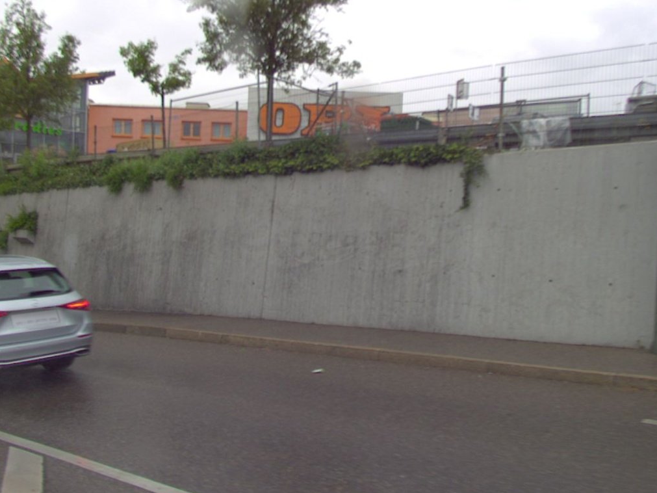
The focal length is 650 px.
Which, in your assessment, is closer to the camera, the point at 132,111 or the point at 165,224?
the point at 165,224

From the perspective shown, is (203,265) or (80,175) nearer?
(203,265)

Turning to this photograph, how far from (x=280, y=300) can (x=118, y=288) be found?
513 centimetres

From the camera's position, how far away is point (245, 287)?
11.9 metres

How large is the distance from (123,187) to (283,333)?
6.88 m

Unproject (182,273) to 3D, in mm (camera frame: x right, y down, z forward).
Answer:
(-2947, 523, 12941)

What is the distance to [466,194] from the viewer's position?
9520 millimetres

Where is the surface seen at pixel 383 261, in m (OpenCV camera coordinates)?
(0.85, 0.22, 10.19)

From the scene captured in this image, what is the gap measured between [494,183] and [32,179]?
1322 centimetres

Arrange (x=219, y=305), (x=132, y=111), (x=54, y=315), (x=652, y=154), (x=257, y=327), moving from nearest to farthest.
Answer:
1. (x=54, y=315)
2. (x=652, y=154)
3. (x=257, y=327)
4. (x=219, y=305)
5. (x=132, y=111)

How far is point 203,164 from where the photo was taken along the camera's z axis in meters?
12.9

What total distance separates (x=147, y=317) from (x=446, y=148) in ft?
17.0

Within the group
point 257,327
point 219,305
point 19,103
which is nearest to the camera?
point 257,327

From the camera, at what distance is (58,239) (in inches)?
622

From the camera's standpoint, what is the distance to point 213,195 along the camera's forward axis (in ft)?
41.4

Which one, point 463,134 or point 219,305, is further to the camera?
point 219,305

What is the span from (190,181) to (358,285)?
4.62m

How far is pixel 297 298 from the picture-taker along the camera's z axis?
11.2m

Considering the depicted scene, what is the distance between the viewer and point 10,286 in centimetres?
595

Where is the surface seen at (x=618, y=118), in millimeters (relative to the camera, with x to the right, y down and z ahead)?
(3953, -1703, 9041)

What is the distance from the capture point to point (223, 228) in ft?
40.6

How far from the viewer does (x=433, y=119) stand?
462 inches

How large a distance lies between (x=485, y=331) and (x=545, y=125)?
3.09m
